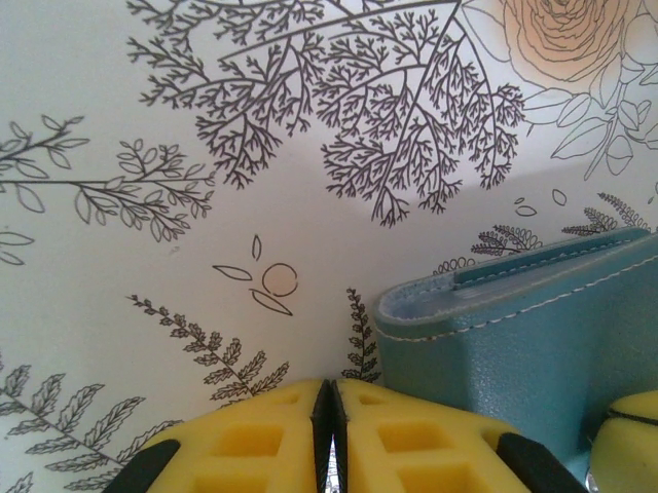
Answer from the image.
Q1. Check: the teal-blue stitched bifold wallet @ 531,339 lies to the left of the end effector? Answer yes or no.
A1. no

